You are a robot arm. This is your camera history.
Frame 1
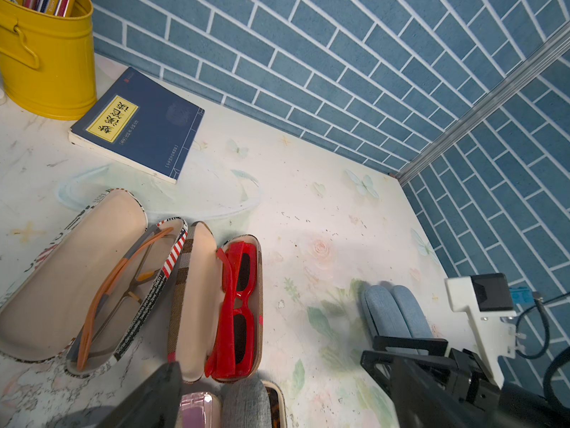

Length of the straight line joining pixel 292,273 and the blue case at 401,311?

21.2 cm or so.

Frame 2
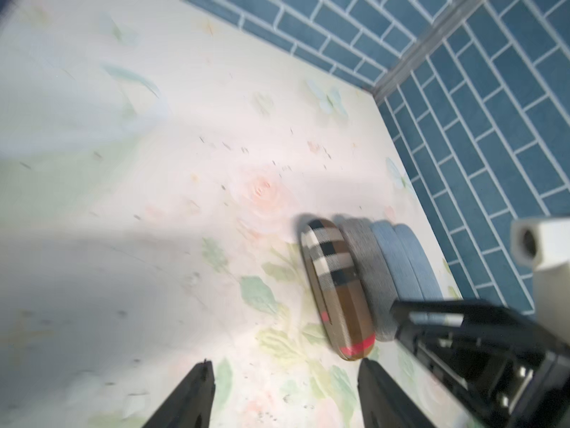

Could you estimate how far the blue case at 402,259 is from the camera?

35.8 cm or so.

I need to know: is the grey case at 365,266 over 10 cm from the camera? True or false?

true

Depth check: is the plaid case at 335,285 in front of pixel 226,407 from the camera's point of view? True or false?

false

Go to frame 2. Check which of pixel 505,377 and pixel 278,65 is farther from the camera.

The more distant is pixel 278,65.

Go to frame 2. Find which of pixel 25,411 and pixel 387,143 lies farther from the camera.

Pixel 387,143, it's more distant.

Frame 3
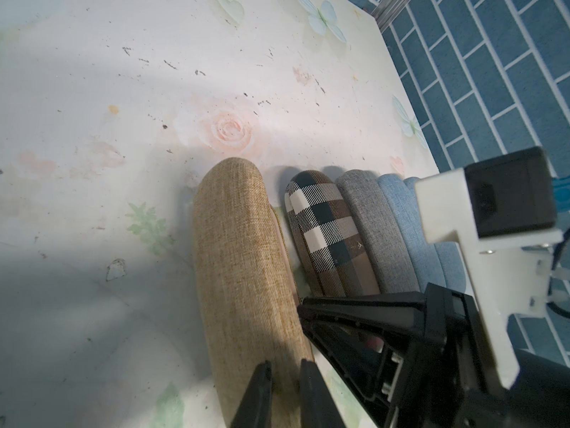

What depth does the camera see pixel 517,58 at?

It's roughly 42.5 cm from the lens.

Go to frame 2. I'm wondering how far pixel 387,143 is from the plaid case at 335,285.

Approximately 45.8 cm.

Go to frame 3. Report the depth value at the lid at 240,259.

The depth is 10.5 cm.

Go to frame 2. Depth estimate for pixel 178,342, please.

Roughly 19.3 cm from the viewpoint.

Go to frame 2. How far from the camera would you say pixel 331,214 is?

Roughly 37.2 cm from the viewpoint.

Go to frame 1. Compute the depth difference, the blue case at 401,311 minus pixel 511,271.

Just about -16.7 cm.

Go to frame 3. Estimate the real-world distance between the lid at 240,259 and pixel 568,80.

About 57.9 cm apart.

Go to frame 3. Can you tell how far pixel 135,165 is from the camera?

I'd estimate 16.7 cm.

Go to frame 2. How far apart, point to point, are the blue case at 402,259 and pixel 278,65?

approx 38.6 cm

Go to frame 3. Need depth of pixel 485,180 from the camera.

That's 10.1 cm.

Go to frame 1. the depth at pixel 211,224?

Pixel 211,224 sits about 34.5 cm away.

